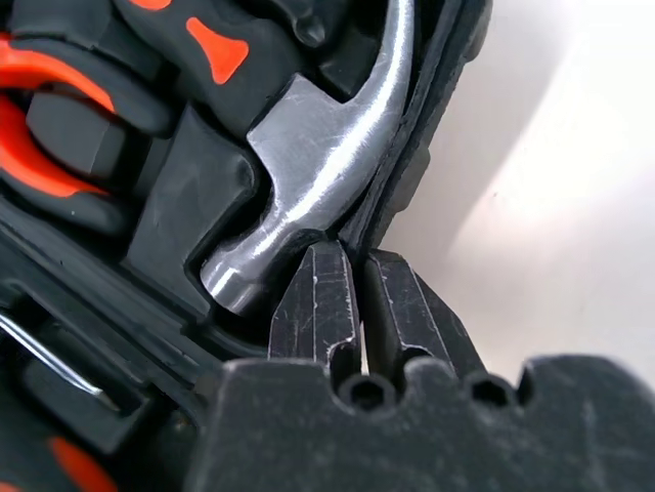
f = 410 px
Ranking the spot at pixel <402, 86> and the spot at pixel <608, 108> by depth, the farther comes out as the spot at pixel <608, 108>.
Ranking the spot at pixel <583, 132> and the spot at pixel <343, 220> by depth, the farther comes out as the spot at pixel <583, 132>.
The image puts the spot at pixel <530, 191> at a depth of 0.129 m.
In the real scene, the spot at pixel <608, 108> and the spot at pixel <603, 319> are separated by 0.067 m, point to point.
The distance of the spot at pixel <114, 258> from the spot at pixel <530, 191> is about 0.131 m.
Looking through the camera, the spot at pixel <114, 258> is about 0.120 m away.
